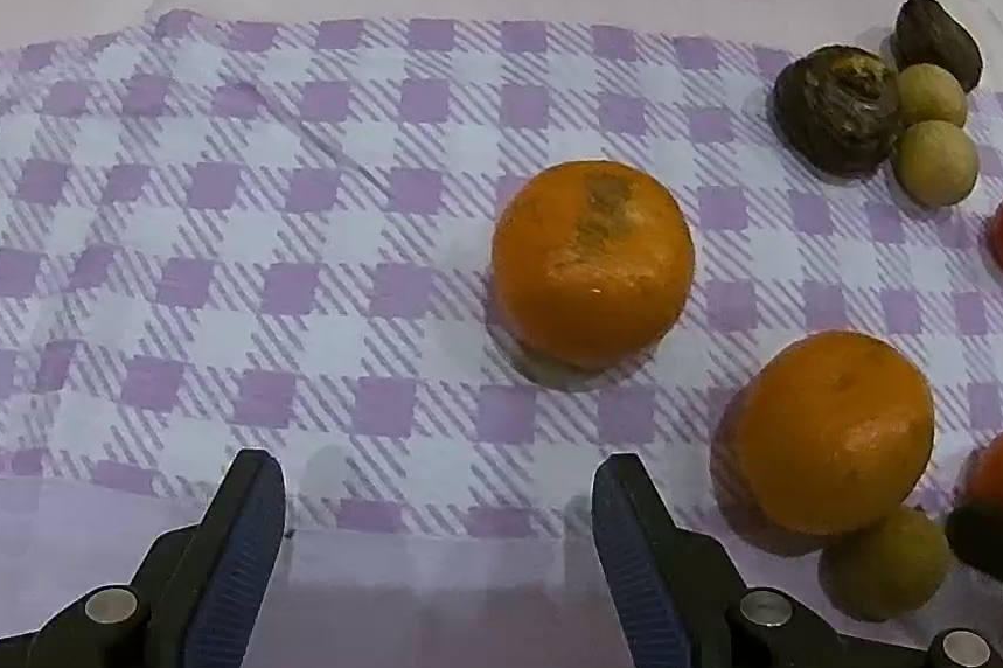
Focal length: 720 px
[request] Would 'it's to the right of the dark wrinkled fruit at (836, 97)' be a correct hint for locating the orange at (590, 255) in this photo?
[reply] no
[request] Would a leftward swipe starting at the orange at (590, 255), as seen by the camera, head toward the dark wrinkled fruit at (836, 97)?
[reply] no
